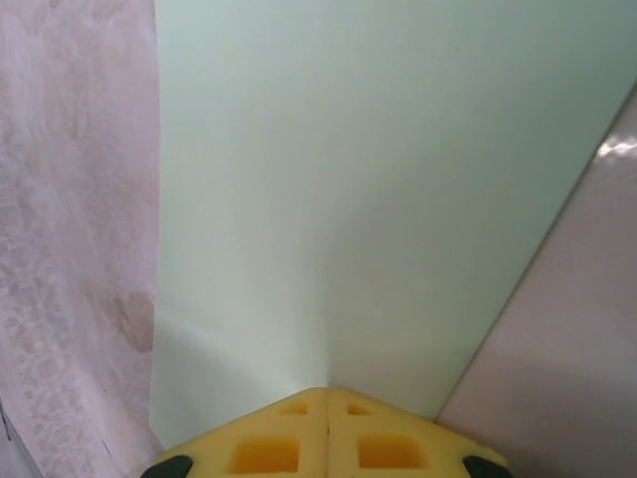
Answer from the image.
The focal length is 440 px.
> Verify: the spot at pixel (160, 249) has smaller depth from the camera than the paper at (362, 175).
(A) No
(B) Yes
A
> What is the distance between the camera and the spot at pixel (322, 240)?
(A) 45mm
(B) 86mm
B
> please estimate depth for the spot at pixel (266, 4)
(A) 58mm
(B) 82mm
B
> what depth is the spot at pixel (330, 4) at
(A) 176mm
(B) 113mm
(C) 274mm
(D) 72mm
D
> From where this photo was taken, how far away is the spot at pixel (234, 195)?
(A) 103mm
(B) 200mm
A
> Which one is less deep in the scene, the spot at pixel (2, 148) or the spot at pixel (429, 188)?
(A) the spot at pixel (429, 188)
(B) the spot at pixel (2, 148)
A
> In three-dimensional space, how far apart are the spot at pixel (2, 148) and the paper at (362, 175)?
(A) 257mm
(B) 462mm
A
